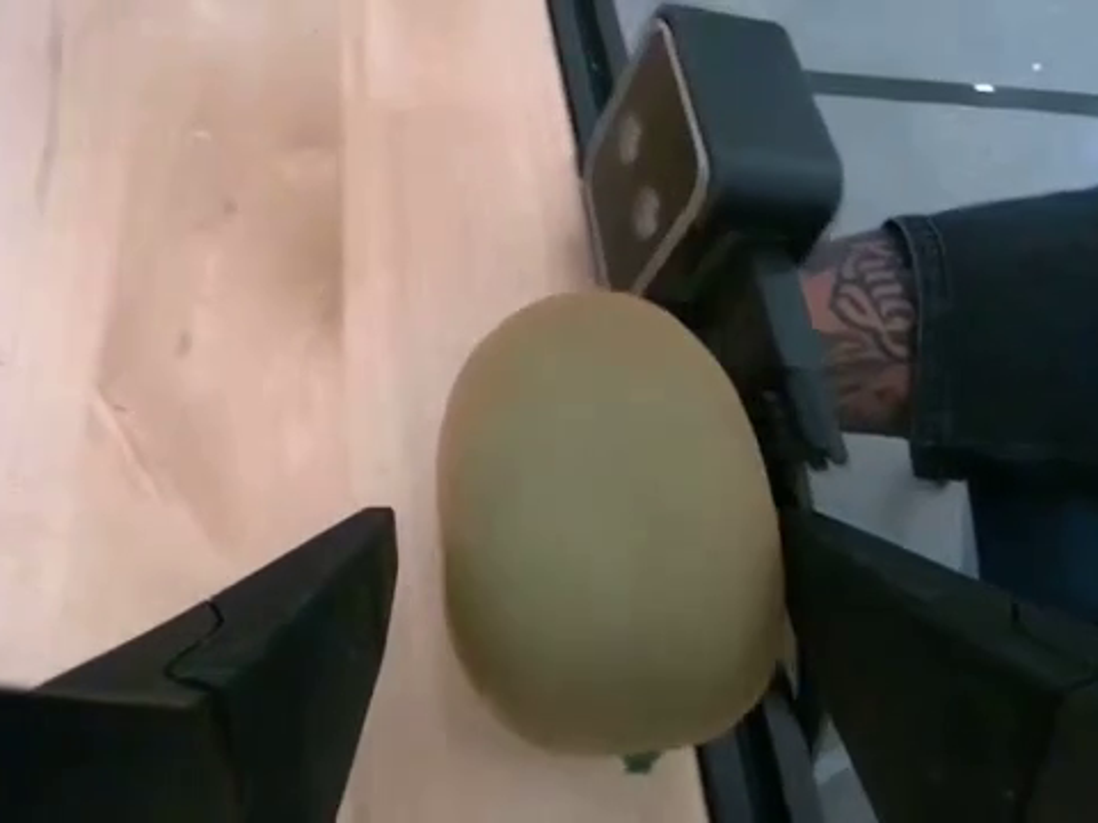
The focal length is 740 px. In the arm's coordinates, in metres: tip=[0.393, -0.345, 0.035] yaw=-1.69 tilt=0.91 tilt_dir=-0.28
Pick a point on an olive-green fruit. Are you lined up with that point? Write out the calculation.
Olive-green fruit: at (614, 549)
Spot straight below the gripper: (594, 548)
Error right in the image ≈ -0.001 m
Error up in the image ≈ -0.005 m
Image right, in the arm's axes = (cos(yaw), sin(yaw)) = (cos(-1.69), sin(-1.69)) = (-0.119, -0.993)
Image up, in the arm's axes = (-sin(yaw), cos(yaw)) = (0.993, -0.119)
Move = error right × image right + error up × image up = -0.001 × (-0.119, -0.993) + (-0.005) × (0.993, -0.119) = (-0.005, 0.002) m
Target = tip + move = (0.393, -0.345) + (-0.005, 0.002) = (0.388, -0.343) m
Length of the move = √((-0.005)² + 0.002²) = 0.005 m
Lined up (within 0.02 m)? 0.005 < 0.02, so yes
